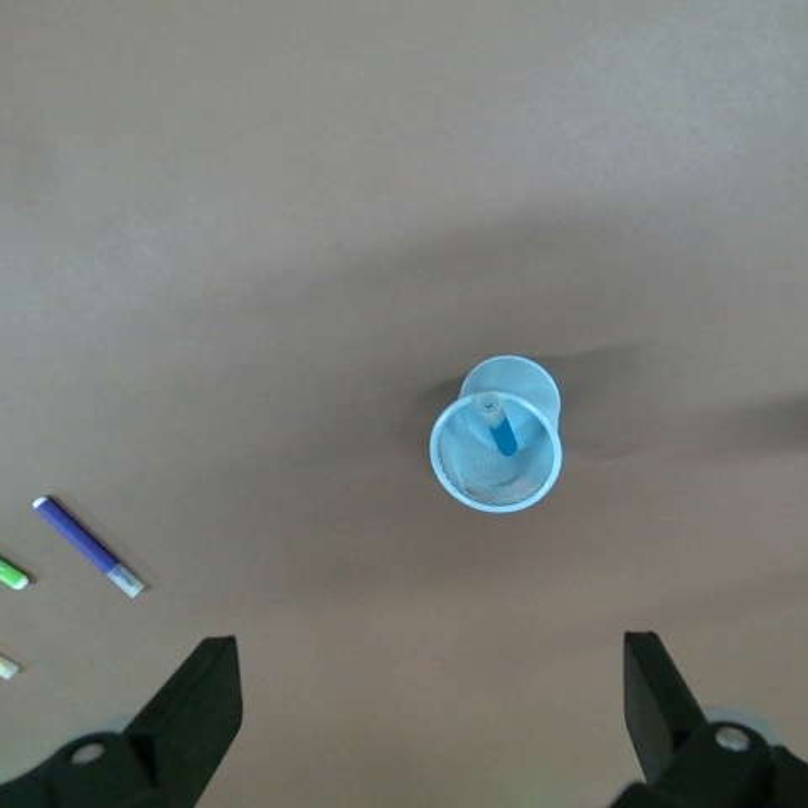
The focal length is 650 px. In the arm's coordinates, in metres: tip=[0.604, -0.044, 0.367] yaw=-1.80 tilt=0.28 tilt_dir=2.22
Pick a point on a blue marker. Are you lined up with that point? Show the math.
Blue marker: pixel (505, 428)
Spot straight below the gripper: (540, 332)
Gap right in the image ≈ -0.024 m
Gap up in the image ≈ -0.072 m
Image right, in the arm's axes = (cos(yaw), sin(yaw)) = (cos(-1.80), sin(-1.80)) = (-0.227, -0.974)
Image up, in the arm's axes = (-sin(yaw), cos(yaw)) = (0.974, -0.227)
Move = gap right * image right + gap up * image up = -0.024 * (-0.227, -0.974) + (-0.072) * (0.974, -0.227) = (-0.065, 0.040) m
New position = tip + move = (0.604, -0.044) + (-0.065, 0.040) = (0.539, -0.004) m
Distance to move = sqrt((-0.065)^2 + 0.040^2) = 0.076 m
Lined up (within 0.02 m)? 0.076 >= 0.02, so no
